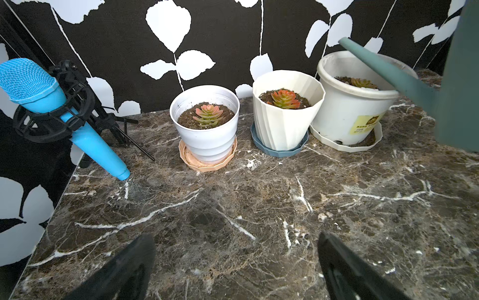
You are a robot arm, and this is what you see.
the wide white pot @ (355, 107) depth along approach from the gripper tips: 24.7 cm.
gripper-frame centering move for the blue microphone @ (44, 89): 23.7 cm to the left / 5.2 cm up.
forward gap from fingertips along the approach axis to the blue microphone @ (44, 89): 15.2 cm.
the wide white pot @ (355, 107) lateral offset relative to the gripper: 22.4 cm to the right.
